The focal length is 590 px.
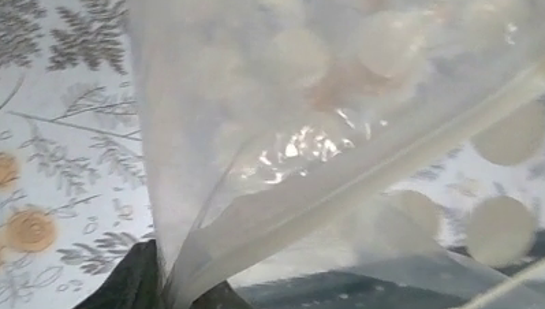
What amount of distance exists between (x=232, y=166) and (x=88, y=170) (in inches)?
3.18

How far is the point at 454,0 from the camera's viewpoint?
12.76 inches

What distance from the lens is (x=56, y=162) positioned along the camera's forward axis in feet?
1.023

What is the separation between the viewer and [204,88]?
1.017 ft

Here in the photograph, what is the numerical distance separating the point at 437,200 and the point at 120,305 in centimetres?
29.4

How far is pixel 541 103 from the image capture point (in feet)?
1.176

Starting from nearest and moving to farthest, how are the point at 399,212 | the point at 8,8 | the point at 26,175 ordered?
1. the point at 8,8
2. the point at 26,175
3. the point at 399,212

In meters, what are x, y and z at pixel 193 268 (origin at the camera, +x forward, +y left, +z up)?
(0.121, 0.017, -0.024)

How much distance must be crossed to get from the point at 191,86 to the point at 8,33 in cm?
9.9

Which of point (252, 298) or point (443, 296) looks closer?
point (252, 298)

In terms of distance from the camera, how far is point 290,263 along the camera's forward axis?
1.141 feet

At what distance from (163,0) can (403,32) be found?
0.414ft

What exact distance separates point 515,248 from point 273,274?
14.8 centimetres

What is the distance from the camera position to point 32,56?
0.965 ft

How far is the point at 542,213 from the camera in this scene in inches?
14.97

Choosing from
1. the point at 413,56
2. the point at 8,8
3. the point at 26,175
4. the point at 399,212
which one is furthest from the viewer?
the point at 399,212

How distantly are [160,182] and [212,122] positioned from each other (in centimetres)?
4.4

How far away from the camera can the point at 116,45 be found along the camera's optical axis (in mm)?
302

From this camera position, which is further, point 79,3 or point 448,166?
point 448,166

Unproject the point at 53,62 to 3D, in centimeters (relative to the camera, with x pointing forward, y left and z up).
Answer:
(29.7, 11.5, 4.9)

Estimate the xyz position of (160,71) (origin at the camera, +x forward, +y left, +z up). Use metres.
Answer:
(0.305, 0.060, 0.043)

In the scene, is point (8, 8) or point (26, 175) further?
point (26, 175)

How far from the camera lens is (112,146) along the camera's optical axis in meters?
0.316
